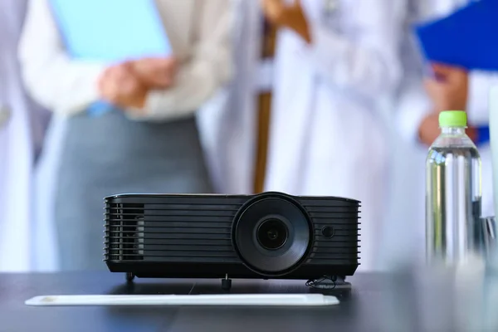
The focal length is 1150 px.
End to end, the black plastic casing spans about 30 centimetres.
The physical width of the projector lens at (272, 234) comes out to 10 centimetres.
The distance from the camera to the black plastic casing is 134 centimetres.
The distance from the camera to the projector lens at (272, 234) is 136 centimetres.
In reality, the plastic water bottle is 7 centimetres wide.
